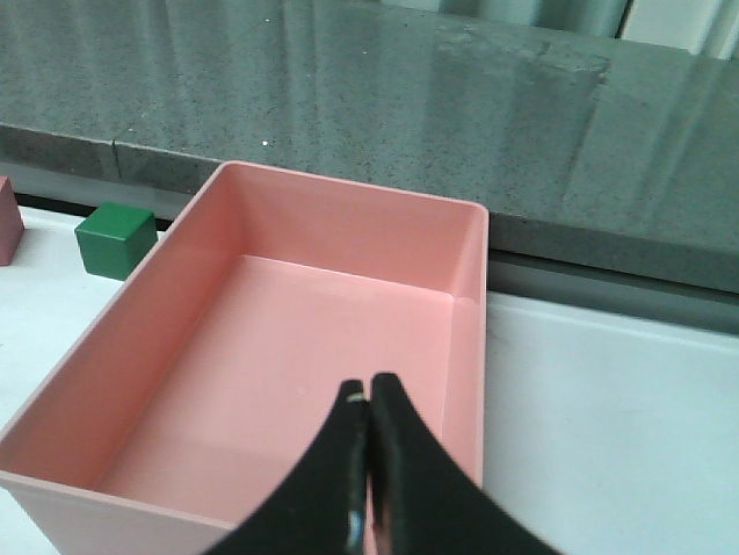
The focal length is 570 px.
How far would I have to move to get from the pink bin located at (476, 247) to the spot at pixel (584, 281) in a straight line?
0.130 meters
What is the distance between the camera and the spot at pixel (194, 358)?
0.456 meters
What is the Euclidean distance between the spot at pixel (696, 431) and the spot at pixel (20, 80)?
0.721 meters
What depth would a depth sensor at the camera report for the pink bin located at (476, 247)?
0.491 meters
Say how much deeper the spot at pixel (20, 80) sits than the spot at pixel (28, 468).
0.295 meters
